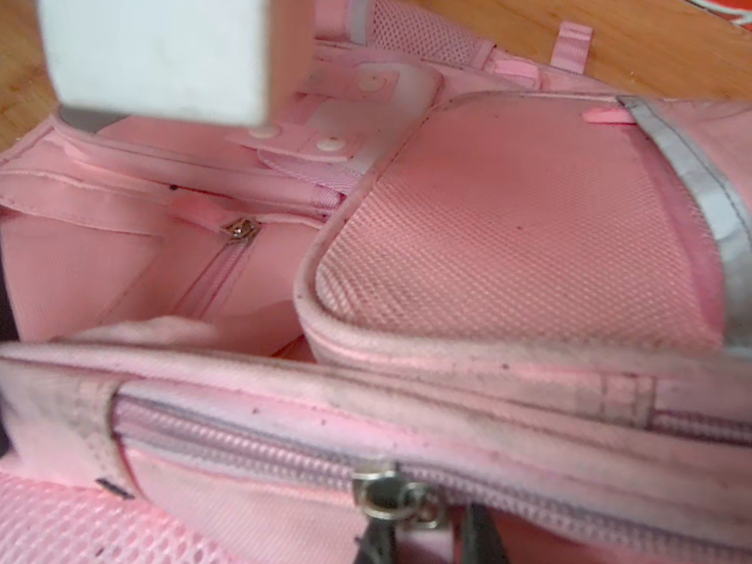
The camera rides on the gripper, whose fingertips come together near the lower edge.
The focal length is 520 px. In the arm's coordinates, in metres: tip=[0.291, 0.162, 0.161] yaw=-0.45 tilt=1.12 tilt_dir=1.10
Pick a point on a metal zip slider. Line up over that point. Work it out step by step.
Metal zip slider: at (393, 499)
Where the gripper would land: (422, 532)
Gap right in the picture ≈ -0.005 m
Gap up in the picture ≈ 0.003 m
Picture right, in the arm's axes = (cos(yaw), sin(yaw)) = (cos(-0.45), sin(-0.45)) = (0.900, -0.435)
Picture up, in the arm's axes = (-sin(yaw), cos(yaw)) = (0.435, 0.900)
Move = gap right × picture right + gap up × picture up = -0.005 × (0.900, -0.435) + 0.003 × (0.435, 0.900) = (-0.003, 0.005) m
Goal = tip + move = (0.291, 0.162) + (-0.003, 0.005) = (0.288, 0.167) m
Length of the move = √((-0.003)² + 0.005²) = 0.006 m
Lined up already (within 0.02 m)? 0.006 < 0.02, so yes
